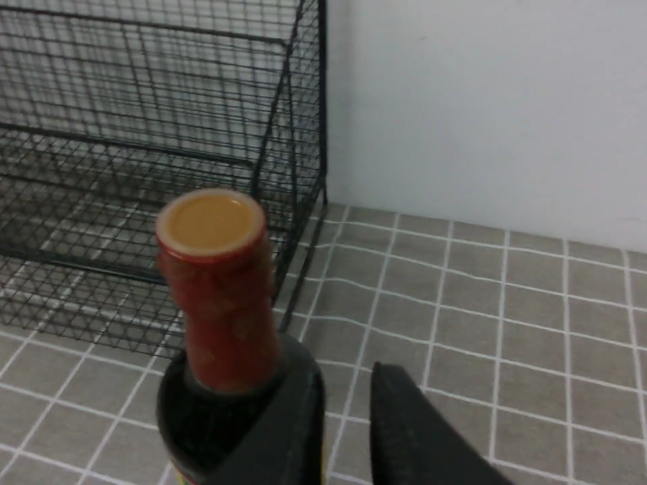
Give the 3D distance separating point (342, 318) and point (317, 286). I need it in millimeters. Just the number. 40
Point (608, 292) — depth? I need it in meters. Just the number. 0.494
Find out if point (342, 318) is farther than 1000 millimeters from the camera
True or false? false
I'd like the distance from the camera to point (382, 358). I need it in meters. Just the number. 0.443
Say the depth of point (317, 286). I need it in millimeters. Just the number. 496
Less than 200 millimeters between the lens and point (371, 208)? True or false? false
